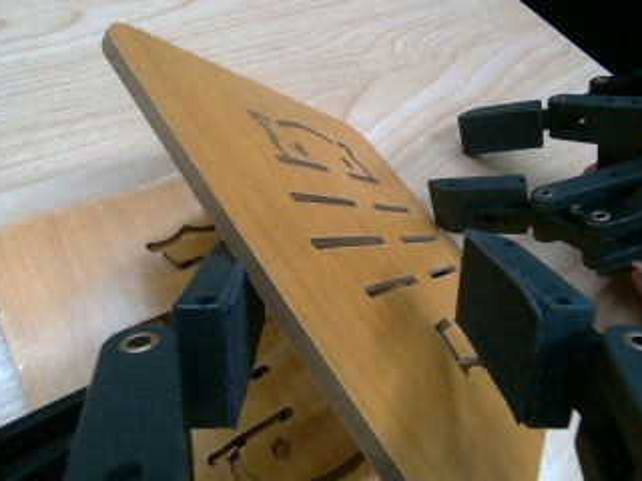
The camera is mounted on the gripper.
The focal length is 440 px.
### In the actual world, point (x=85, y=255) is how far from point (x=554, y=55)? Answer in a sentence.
distance from point (x=85, y=255) to point (x=554, y=55) is roughly 35.7 centimeters

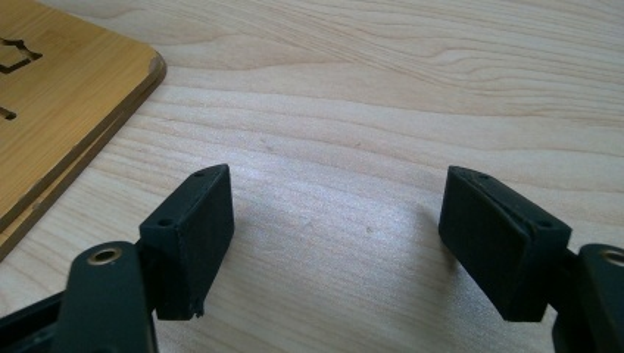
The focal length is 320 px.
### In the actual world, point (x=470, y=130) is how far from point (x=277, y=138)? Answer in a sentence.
distance from point (x=470, y=130) to point (x=277, y=138) is roughly 7.5 centimeters

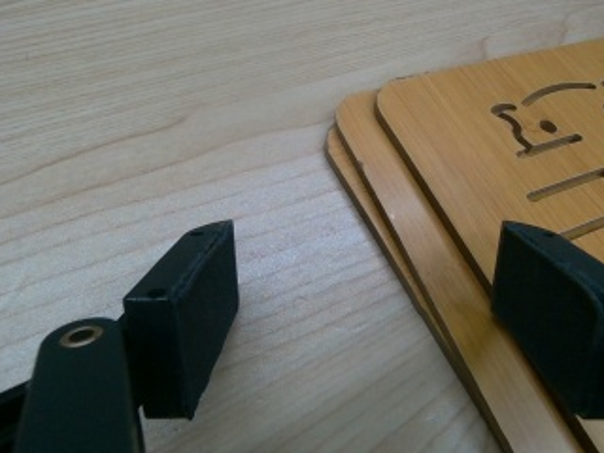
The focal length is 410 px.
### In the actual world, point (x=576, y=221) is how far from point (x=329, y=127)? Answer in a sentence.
distance from point (x=576, y=221) to point (x=329, y=127) is roughly 8.5 centimeters

